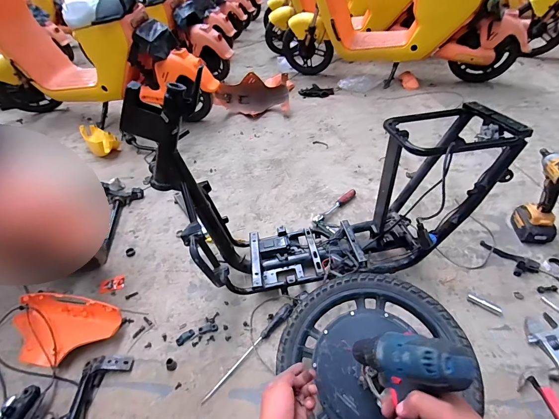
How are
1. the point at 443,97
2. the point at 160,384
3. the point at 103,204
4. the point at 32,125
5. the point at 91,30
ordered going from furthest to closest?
the point at 32,125 > the point at 443,97 > the point at 91,30 > the point at 103,204 > the point at 160,384

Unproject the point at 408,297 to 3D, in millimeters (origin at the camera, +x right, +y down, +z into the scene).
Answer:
(263, 179, 647)

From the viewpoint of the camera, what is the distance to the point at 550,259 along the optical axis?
0.913 metres

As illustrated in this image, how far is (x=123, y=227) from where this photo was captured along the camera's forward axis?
1189 mm

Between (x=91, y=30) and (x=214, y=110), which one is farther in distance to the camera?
(x=214, y=110)

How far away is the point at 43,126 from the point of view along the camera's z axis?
2.038 metres

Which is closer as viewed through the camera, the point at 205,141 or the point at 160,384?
the point at 160,384

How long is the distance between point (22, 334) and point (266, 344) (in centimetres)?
64.3

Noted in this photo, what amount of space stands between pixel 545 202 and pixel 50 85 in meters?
2.410

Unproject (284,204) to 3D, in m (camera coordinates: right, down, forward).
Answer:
(0.021, -0.019, 1.231)

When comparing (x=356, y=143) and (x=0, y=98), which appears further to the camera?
(x=0, y=98)

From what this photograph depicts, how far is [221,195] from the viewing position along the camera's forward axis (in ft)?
4.266

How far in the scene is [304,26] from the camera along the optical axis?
6.859 ft

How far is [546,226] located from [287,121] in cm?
127.4

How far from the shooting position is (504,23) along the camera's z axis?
1.687 meters

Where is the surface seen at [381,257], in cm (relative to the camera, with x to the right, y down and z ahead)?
(32.3, 15.1, 100.1)

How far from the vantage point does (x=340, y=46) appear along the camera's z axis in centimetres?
205.6

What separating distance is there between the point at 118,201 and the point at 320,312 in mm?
967

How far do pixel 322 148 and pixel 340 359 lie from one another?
1.095 metres

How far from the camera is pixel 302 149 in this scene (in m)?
1.542

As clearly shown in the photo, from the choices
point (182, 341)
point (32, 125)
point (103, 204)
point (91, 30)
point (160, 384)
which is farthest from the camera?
point (32, 125)

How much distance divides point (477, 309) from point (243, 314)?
61.8 centimetres

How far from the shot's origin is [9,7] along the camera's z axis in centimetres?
167.4
